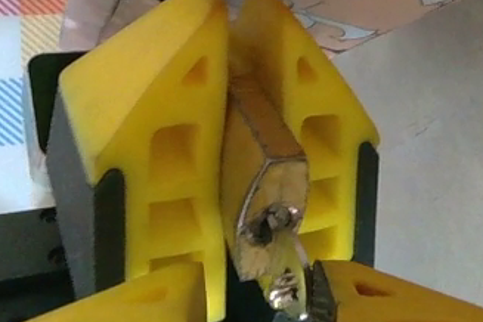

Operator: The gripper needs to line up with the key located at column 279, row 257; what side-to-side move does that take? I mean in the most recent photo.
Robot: 0.4 cm to the right
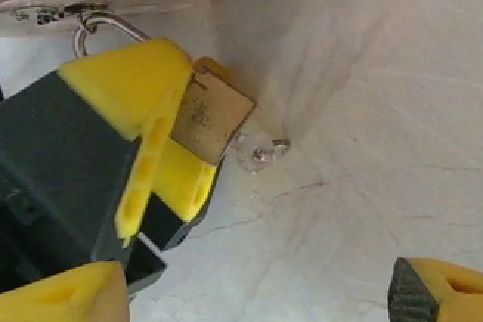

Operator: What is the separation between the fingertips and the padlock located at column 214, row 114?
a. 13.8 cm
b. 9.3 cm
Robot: a.
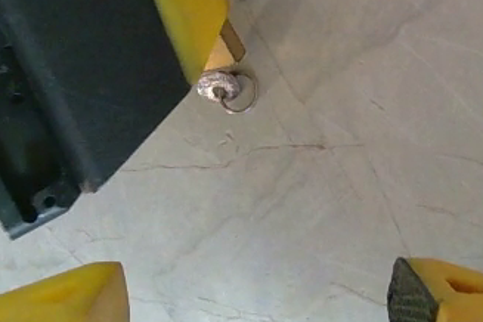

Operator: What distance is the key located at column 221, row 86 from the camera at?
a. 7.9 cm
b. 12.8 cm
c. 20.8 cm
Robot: c.
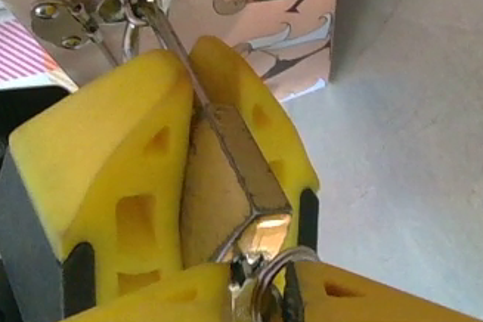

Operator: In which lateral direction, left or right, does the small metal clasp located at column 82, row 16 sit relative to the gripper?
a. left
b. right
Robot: a.
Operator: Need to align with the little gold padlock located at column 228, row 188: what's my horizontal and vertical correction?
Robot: 0.5 cm to the left, then 1.1 cm up
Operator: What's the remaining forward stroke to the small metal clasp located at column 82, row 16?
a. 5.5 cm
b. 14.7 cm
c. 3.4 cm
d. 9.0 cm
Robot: a.
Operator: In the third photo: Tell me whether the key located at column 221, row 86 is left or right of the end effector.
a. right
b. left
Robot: b.
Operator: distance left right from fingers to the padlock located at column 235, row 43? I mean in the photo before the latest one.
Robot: 0.7 cm to the left
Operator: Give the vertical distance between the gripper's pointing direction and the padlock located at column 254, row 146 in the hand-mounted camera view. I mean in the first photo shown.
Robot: 1.8 cm up
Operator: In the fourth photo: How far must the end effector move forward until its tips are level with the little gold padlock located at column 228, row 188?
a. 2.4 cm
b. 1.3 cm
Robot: b.
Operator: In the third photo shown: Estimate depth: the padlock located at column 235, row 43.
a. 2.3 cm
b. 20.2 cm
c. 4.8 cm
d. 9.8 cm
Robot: b.
